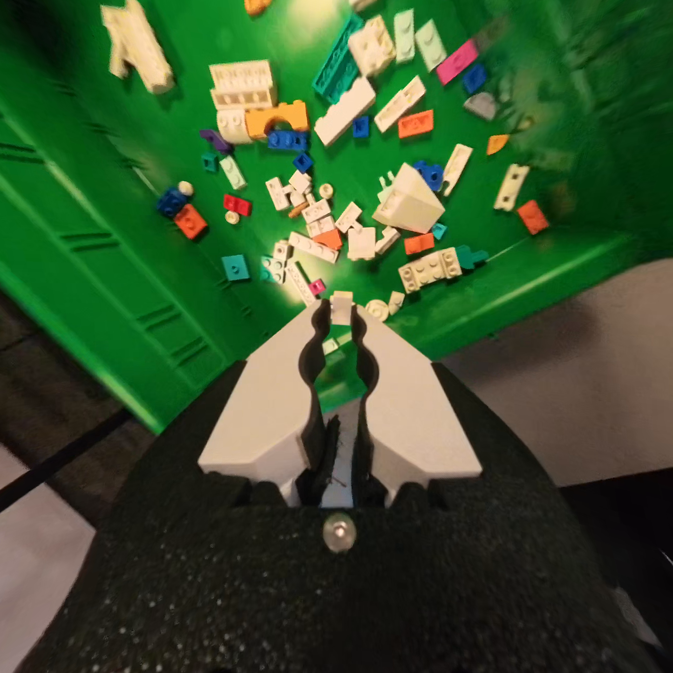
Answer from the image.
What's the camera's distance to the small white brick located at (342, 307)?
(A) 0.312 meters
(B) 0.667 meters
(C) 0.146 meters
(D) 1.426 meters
(C)
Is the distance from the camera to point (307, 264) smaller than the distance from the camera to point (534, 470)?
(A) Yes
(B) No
(B)
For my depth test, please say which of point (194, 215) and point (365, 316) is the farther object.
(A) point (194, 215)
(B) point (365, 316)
(A)
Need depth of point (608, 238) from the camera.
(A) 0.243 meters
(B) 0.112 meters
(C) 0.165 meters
(B)
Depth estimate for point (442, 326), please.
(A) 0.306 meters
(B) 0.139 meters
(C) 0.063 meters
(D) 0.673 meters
(B)
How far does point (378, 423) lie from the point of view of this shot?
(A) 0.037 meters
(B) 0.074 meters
(B)
